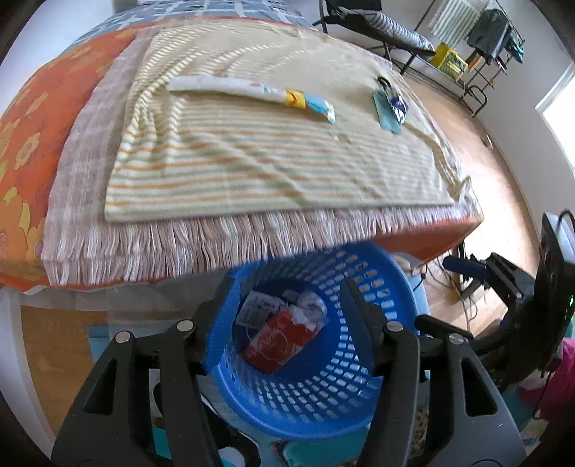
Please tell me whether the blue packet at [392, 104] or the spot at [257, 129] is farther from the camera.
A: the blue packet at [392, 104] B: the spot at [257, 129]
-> A
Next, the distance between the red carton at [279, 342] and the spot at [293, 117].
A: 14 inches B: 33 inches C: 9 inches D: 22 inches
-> A
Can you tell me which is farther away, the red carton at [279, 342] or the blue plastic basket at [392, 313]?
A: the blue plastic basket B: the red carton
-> B
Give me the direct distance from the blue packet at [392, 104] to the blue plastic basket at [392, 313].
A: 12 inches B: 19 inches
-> A
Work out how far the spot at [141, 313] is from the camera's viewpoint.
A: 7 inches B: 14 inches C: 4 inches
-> B
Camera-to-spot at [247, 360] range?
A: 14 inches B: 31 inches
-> A
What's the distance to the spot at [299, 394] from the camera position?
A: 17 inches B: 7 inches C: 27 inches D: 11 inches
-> D
